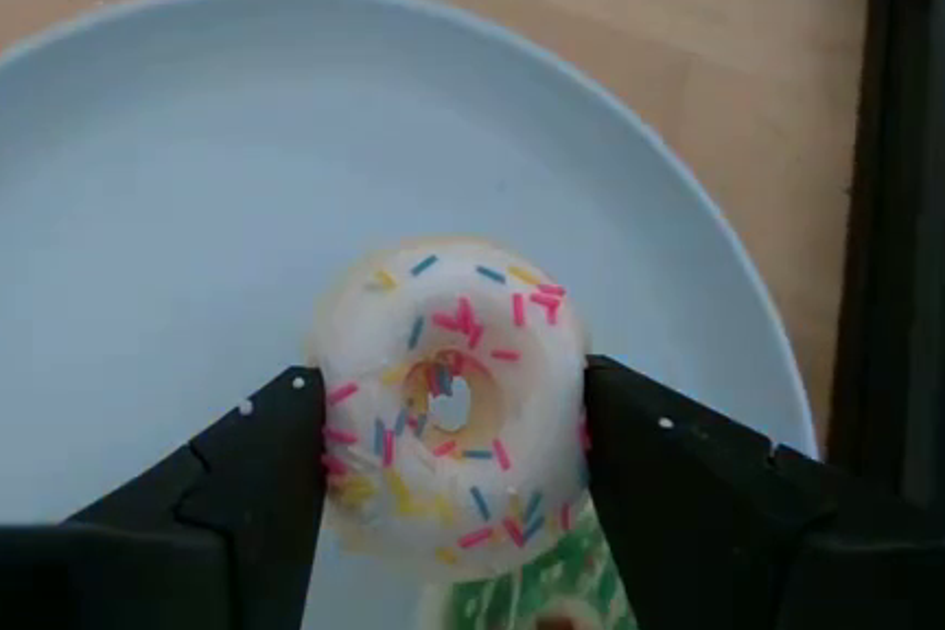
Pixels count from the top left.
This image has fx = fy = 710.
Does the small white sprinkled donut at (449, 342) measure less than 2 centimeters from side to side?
No.
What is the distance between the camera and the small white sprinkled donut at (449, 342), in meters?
0.094 meters.
